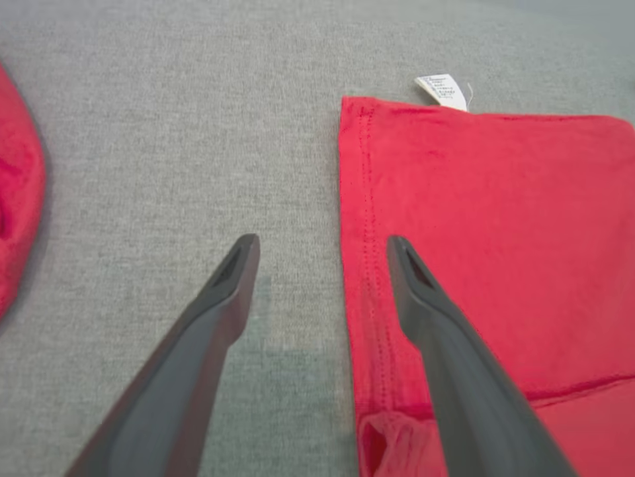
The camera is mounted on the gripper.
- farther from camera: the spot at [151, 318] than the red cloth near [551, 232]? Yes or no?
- No.
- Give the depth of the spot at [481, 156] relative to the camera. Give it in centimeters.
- It's 18.4 centimeters away.
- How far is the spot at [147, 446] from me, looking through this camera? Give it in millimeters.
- Close to 53 millimeters.
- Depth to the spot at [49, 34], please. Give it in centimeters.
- The depth is 18.2 centimeters.
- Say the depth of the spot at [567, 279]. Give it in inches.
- The depth is 6.5 inches.
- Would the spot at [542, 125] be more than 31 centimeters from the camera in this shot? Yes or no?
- No.
